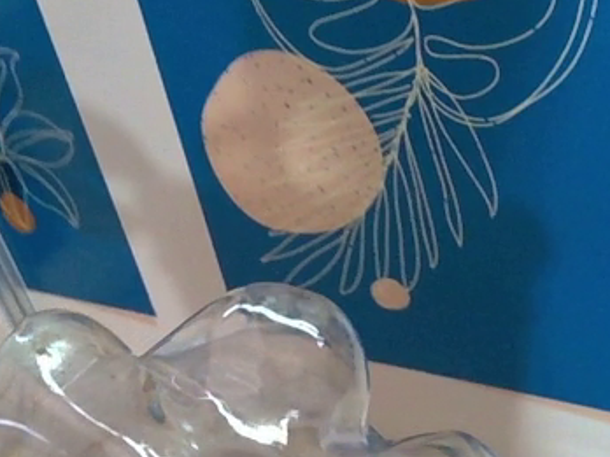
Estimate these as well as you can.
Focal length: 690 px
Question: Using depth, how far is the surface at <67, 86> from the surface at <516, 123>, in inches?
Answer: About 17.0 inches.

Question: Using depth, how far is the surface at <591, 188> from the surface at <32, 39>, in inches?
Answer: About 20.5 inches.

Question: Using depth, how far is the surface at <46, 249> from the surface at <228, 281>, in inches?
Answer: About 11.6 inches.

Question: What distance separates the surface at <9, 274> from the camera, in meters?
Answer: It's 0.927 meters away.

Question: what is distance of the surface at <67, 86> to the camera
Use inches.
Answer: Roughly 27.1 inches.

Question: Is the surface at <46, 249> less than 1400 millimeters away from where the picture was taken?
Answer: yes

